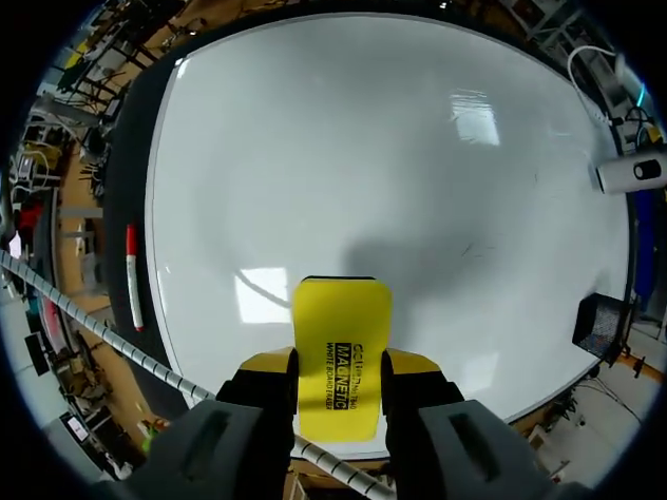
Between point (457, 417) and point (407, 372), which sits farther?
point (407, 372)

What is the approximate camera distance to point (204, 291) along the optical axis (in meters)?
0.19

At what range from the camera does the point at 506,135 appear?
0.526 feet

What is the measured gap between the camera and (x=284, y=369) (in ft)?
0.26

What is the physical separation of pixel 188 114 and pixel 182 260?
17.1 centimetres

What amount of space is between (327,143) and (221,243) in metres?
0.13

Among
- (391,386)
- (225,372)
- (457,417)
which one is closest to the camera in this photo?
(457,417)

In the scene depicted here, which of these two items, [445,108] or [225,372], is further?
[225,372]

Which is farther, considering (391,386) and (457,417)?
(391,386)

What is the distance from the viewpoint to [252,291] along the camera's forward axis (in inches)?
7.43

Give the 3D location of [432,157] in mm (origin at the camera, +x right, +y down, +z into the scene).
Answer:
(86, -82, 170)

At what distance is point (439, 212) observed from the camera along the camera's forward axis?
0.567 feet

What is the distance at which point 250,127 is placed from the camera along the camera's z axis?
0.591 ft

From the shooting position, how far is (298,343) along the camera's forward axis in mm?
96

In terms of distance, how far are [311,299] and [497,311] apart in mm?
194

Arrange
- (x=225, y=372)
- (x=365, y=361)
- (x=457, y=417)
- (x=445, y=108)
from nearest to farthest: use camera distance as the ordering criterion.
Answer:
(x=457, y=417) → (x=365, y=361) → (x=445, y=108) → (x=225, y=372)

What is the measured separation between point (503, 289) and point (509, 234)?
5.5 centimetres

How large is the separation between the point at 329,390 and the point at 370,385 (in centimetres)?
2.1

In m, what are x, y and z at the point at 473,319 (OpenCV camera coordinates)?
(0.134, 0.066, 0.175)

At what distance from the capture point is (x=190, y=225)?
0.19 meters

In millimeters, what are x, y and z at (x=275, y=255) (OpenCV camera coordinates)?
(-49, 5, 185)

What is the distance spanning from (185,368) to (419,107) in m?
0.39

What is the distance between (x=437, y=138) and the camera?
6.63 inches
